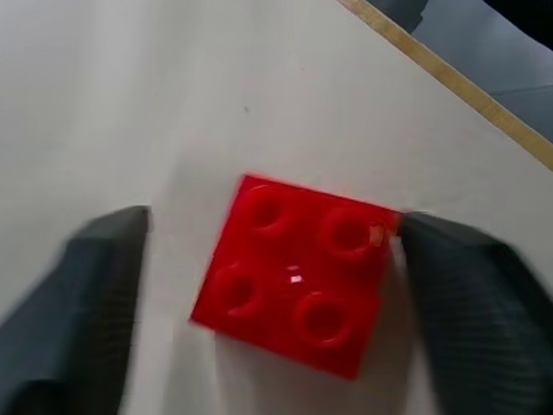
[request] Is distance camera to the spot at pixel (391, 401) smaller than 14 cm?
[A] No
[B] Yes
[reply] B
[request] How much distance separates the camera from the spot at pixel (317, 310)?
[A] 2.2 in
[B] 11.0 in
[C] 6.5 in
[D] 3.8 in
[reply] D
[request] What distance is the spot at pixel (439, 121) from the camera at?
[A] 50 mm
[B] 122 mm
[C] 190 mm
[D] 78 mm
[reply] B
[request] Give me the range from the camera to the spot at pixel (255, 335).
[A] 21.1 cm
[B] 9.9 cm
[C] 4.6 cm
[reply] B
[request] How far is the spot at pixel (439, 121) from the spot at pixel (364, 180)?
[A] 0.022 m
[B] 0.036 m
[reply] A
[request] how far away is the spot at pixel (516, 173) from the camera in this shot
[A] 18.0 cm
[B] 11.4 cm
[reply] B
